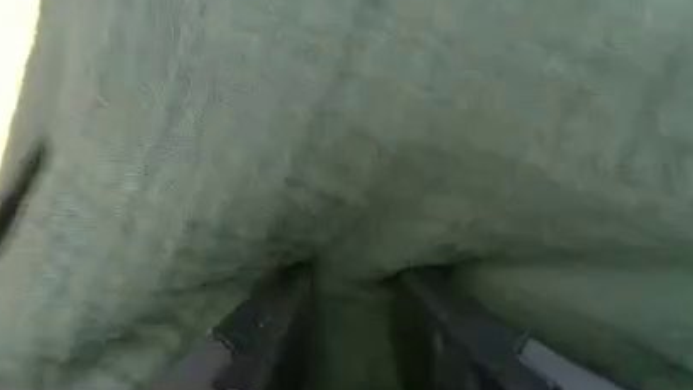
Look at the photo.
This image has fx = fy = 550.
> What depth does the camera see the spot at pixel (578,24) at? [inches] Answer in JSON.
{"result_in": 3.5}
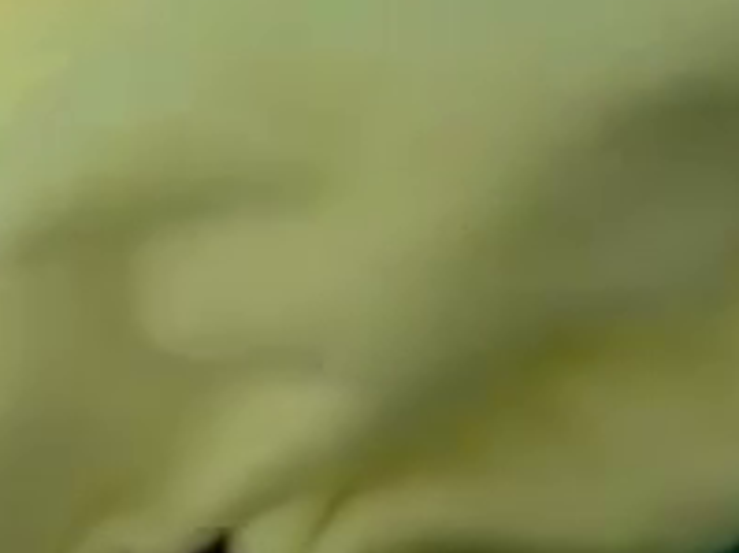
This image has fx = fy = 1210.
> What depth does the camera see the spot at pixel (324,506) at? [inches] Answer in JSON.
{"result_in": 3.4}
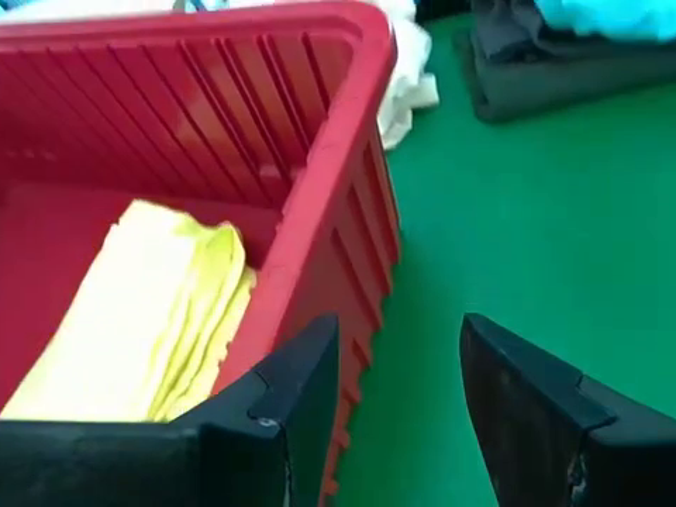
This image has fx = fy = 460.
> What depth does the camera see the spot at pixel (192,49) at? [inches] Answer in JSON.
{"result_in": 12.1}
